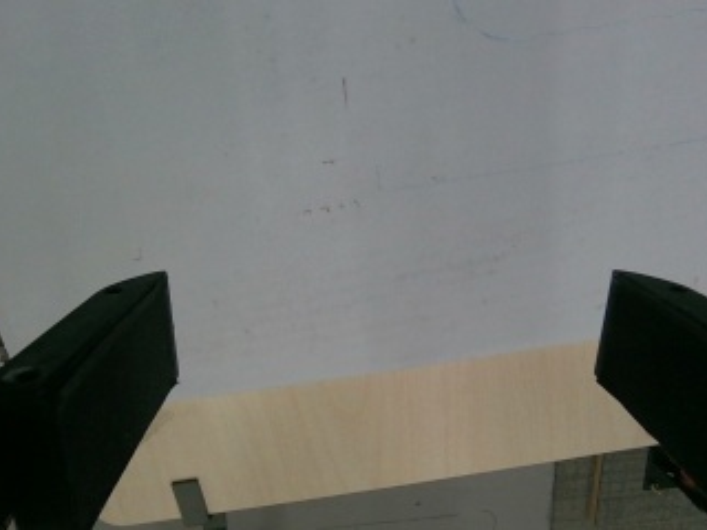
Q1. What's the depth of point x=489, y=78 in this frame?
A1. 27.0 cm

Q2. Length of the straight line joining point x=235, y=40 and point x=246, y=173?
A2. 7.0 cm

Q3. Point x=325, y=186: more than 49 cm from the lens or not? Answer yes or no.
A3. no

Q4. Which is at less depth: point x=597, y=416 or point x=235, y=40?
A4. point x=235, y=40

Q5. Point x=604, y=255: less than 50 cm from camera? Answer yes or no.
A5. yes

